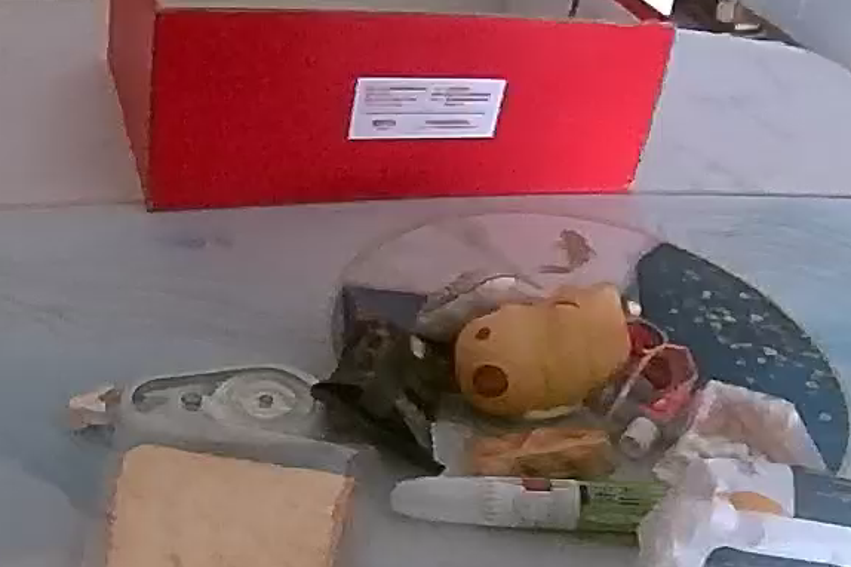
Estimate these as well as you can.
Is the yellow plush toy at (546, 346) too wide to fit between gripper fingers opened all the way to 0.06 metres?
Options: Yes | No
No
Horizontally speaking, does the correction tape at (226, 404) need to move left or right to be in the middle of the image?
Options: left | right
right
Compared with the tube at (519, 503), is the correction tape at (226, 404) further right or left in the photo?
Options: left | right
left
